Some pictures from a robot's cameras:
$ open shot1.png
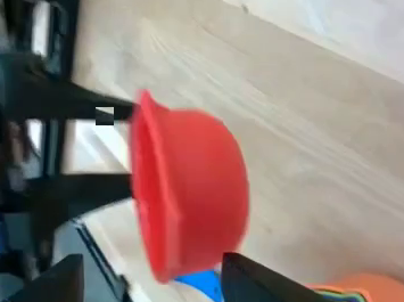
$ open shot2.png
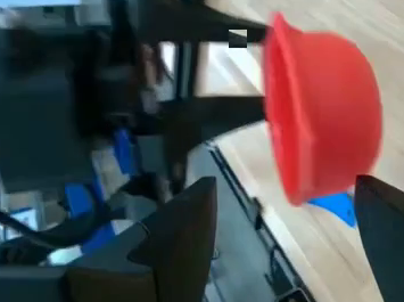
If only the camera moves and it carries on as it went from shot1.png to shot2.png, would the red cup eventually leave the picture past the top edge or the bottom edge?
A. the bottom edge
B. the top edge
B

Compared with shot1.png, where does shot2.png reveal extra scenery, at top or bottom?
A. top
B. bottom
B

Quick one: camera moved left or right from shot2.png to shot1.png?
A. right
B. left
A

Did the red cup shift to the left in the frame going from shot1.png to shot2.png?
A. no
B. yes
A

